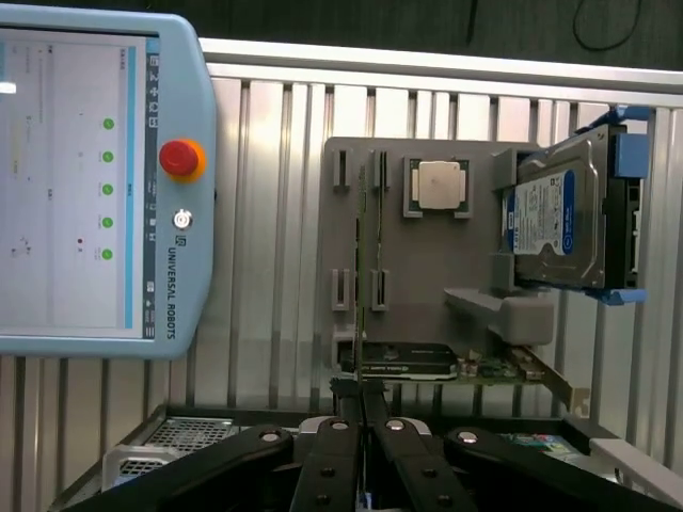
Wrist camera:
> Let's figure out how wide the square metal processor socket is.
about 4.4 centimeters
